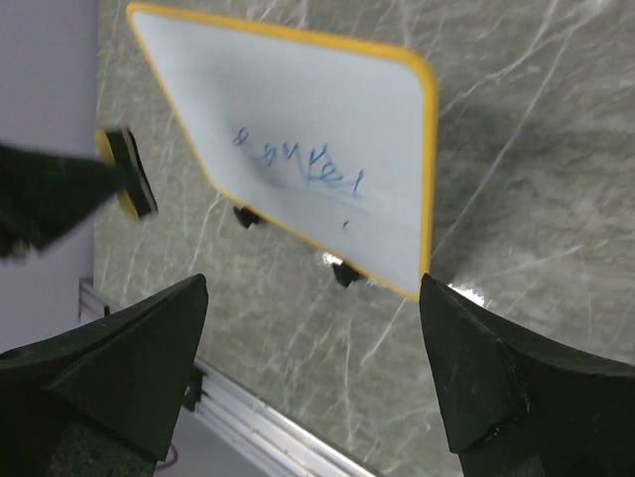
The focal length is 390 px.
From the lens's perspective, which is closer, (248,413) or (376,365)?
(376,365)

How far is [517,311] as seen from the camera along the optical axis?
0.306 metres

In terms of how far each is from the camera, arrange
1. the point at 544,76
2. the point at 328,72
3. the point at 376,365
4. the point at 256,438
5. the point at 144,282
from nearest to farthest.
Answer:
1. the point at 328,72
2. the point at 544,76
3. the point at 376,365
4. the point at 256,438
5. the point at 144,282

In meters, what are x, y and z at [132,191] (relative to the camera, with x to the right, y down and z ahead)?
(-0.149, -0.035, 0.299)

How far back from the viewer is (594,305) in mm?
275

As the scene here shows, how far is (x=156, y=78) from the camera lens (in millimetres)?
576

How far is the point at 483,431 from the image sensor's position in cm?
8.6

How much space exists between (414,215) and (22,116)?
701 mm

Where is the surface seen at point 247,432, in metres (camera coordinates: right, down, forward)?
(-0.103, 0.258, 0.510)

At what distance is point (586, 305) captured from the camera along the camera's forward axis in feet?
0.912

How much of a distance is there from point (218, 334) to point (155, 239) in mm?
193

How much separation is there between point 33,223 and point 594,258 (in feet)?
1.250

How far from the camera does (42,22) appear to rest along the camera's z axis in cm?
63.2

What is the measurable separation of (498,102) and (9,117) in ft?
2.388

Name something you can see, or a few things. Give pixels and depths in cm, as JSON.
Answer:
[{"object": "whole board", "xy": [298, 89], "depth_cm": 25.0}, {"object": "block", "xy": [129, 177], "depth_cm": 29.6}, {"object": "scribbles", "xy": [298, 164], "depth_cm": 31.1}]

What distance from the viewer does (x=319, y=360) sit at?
1.408 feet

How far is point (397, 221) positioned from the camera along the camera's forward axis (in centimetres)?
27.2

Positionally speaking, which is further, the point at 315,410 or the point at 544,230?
the point at 315,410
